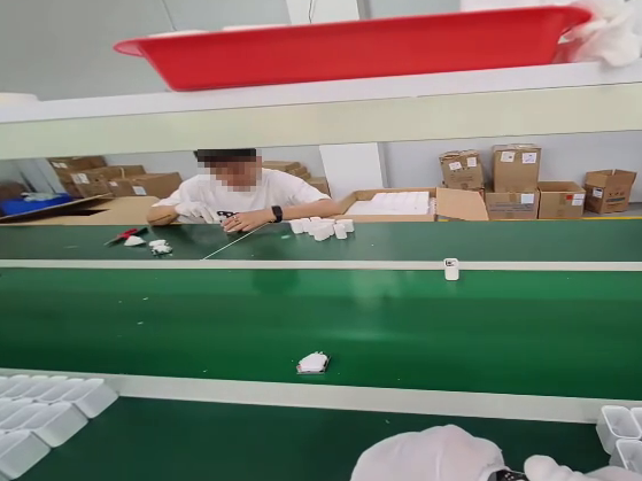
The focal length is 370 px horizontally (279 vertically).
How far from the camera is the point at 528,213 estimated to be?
2973 mm

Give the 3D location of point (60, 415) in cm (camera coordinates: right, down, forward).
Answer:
(-30.3, 28.3, 53.2)

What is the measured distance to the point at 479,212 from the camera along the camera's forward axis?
128.3 cm

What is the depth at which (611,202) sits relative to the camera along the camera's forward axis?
283.9 centimetres

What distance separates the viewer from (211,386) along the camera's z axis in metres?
0.579

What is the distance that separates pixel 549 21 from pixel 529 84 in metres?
0.052

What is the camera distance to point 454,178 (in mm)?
3003

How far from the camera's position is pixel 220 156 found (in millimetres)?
1300

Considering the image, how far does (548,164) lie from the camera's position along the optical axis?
280.3 cm

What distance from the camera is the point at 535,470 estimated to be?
0.155m

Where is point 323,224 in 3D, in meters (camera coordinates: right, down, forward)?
(0.018, -0.065, 1.148)

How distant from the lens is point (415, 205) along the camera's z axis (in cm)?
149.4

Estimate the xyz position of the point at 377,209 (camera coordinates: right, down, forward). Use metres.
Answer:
(0.247, -0.178, 1.562)
